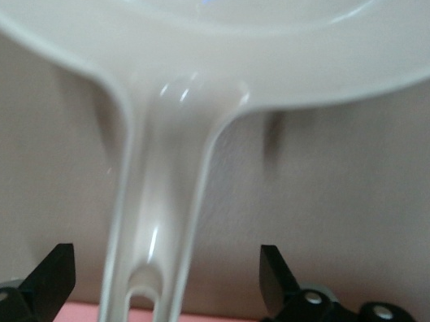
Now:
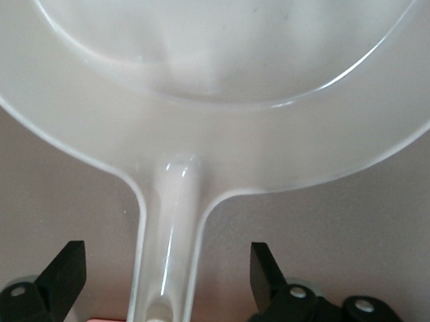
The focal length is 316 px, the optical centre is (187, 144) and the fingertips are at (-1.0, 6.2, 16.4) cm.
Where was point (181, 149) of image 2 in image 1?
[182, 66]
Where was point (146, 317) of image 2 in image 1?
[129, 285]
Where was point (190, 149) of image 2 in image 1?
[192, 66]
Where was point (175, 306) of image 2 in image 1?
[167, 276]
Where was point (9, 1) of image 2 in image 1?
out of view
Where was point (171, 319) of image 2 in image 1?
[160, 291]
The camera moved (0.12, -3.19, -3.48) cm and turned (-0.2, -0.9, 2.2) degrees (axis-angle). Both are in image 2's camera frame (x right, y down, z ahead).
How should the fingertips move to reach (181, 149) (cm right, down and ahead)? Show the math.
Match in image 1: (182, 66)
Lens distortion: small
Corrected for the turn = (182, 66) rotated by (0.2, 0.9, -2.2) degrees = (184, 65)
Shift in y = 65 - 149 = -84 px
Pixels from centre = 65 - 144 = -79 px
Depth = (focal length × move down - pixels from centre × move ahead) / shift = (316 × (-3.19) - (-79) × (-3.48)) / (-84) = (-1008.04 - 274.92) / (-84) = -1282.96 / (-84) = 15.3 cm
Right of the camera = (x - centre x) × depth / focal length = (181 - 187) × 15.3 / 316 = -0.3 cm
Down from the camera = (y - centre y) × depth / focal length = (149 - 144) × 15.3 / 316 = 0.2 cm
Offset = (right, down, depth) - fingertips = (-0.3, 0.2, 15.3) - (-1.0, 6.2, 16.4) = (0.7, -6.0, -1.1) cm
Would the fingertips close on that exact spot? no
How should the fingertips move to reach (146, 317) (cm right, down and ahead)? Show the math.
Match in image 1: (129, 285)
Lens distortion: small
Corrected for the turn = (129, 285) rotated by (0.2, 0.9, -2.2) degrees = (140, 285)
Shift in y = 285 - 317 = -32 px
Pixels from centre = 285 - 144 = 141 px
Depth = (focal length × move down - pixels from centre × move ahead) / shift = (316 × (-3.19) - 141 × (-3.48)) / (-32) = (-1008.04 - (-490.68)) / (-32) = -517.36 / (-32) = 16.2 cm
Right of the camera = (x - centre x) × depth / focal length = (146 - 187) × 16.2 / 316 = -2.1 cm
Down from the camera = (y - centre y) × depth / focal length = (317 - 144) × 16.2 / 316 = 8.9 cm
Offset = (right, down, depth) - fingertips = (-2.1, 8.9, 16.2) - (-1.0, 6.2, 16.4) = (-1.1, 2.7, -0.2) cm
Would the fingertips close on that exact spot? no
